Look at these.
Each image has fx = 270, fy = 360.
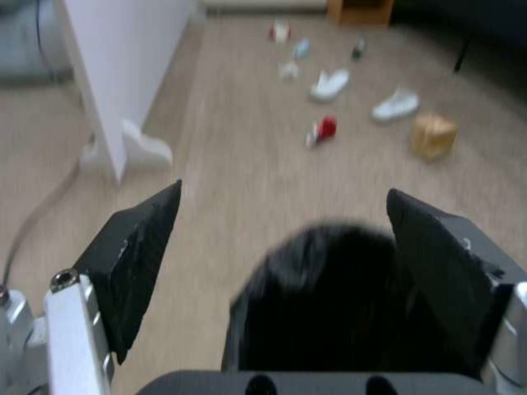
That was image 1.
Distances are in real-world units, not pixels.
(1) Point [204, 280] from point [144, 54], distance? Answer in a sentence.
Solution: Between point [204, 280] and point [144, 54], the distance is 76.6 cm.
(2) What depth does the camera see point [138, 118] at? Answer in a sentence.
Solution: In camera coordinates, point [138, 118] has a depth of 94.7 cm.
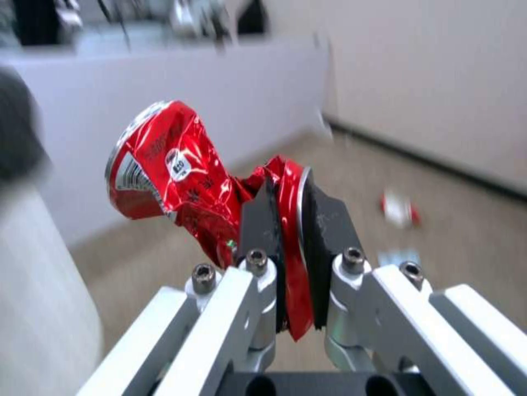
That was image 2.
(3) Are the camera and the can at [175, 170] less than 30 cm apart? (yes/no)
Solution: yes
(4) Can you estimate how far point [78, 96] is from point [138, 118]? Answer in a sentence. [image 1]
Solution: Measured point to point, point [138, 118] and point [78, 96] are 45.6 cm apart.
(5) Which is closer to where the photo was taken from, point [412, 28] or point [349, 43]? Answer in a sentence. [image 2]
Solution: Between point [412, 28] and point [349, 43], the one closer to the camera is point [412, 28].
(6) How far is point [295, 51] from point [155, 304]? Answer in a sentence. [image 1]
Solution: Point [295, 51] and point [155, 304] sit about 136.2 cm from each other.
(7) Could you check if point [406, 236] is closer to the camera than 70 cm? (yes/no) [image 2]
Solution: no
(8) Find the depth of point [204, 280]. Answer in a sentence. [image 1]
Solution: Seen from the camera, point [204, 280] lies at a depth of 59.5 cm.
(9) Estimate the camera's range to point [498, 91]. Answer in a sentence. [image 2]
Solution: Relative to the camera, point [498, 91] sits at a depth of 115.3 cm.
